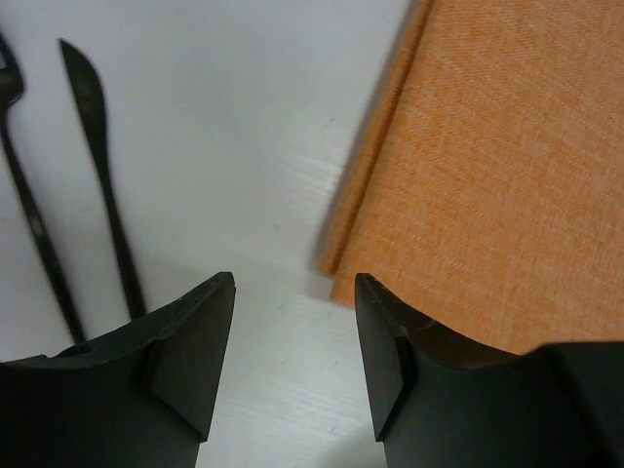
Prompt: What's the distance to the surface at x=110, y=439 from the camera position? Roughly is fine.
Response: Approximately 6 centimeters

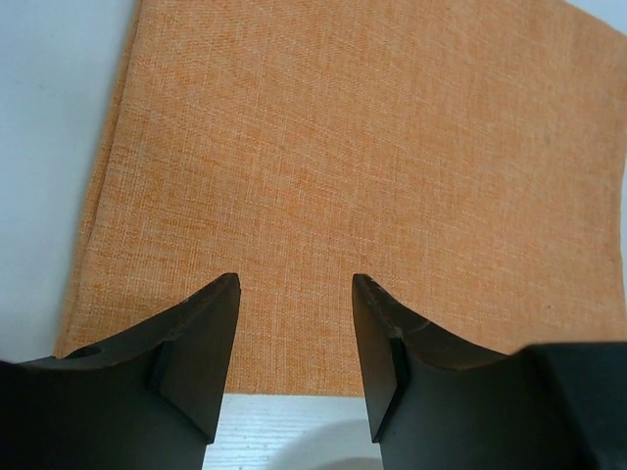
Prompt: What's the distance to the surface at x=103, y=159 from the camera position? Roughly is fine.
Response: Approximately 20 centimeters

